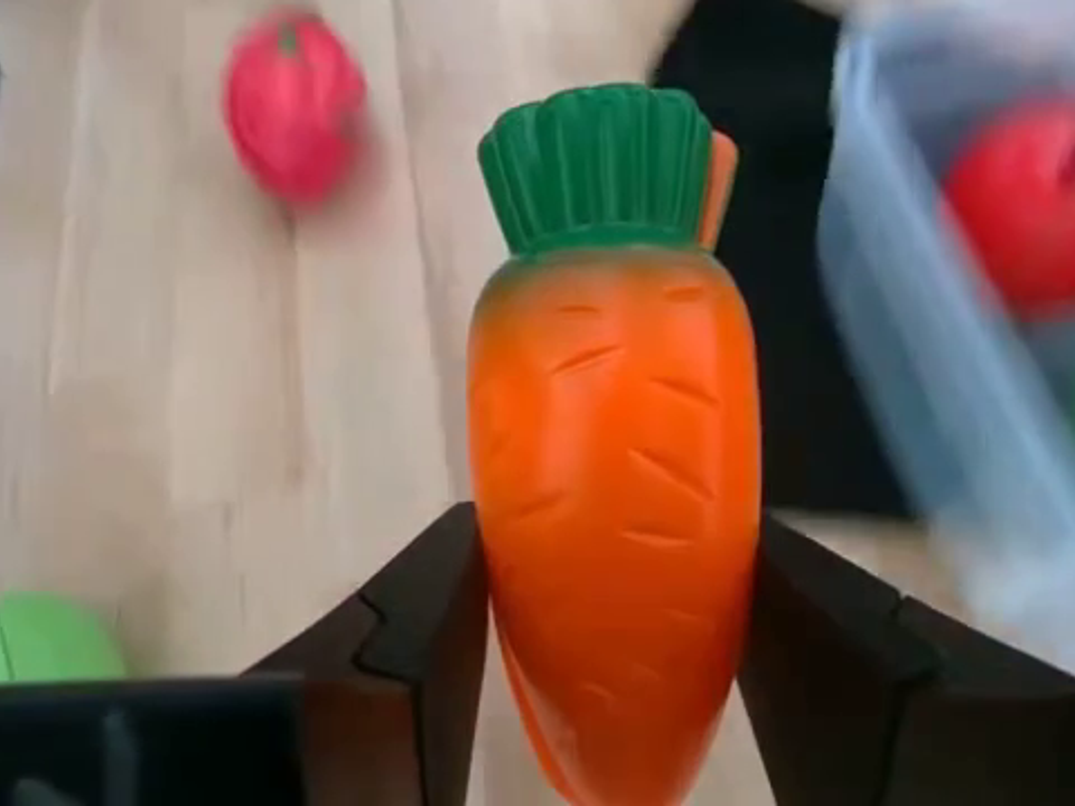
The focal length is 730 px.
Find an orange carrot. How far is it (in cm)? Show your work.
Location: (610, 448)
Edges: (471, 445), (760, 445)
Span in the image = 760 − 471 = 289 px
Real span ≈ 3.2 cm
Depth = focal length × real span / span in the image = 730 × 3.2 / 289 = 8.1 cm
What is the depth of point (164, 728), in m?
0.04
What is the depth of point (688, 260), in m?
0.08
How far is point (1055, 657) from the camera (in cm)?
19.5
